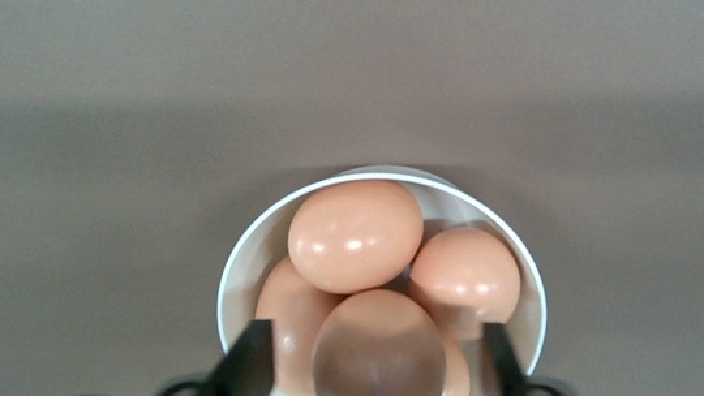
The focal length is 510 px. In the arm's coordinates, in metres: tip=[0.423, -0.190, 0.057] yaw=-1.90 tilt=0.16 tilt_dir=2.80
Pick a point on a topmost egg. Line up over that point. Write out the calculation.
Topmost egg: at (380, 367)
Where the gripper would land: (380, 344)
Error right in the image ≈ 0.001 m
Error up in the image ≈ -0.002 m
Image right, in the arm's axes = (cos(yaw), sin(yaw)) = (cos(-1.90), sin(-1.90)) = (-0.323, -0.946)
Image up, in the arm's axes = (-sin(yaw), cos(yaw)) = (0.946, -0.323)
Move = error right · image right + error up · image up = 0.001 · (-0.323, -0.946) + (-0.002) · (0.946, -0.323) = (-0.002, 0.000) m
Target = tip + move = (0.423, -0.190) + (-0.002, 0.000) = (0.421, -0.190) m
Length of the move = √((-0.002)² + 0.000²) = 0.002 m
Lined up to begin with (within 0.02 m)? 0.002 < 0.02, so yes
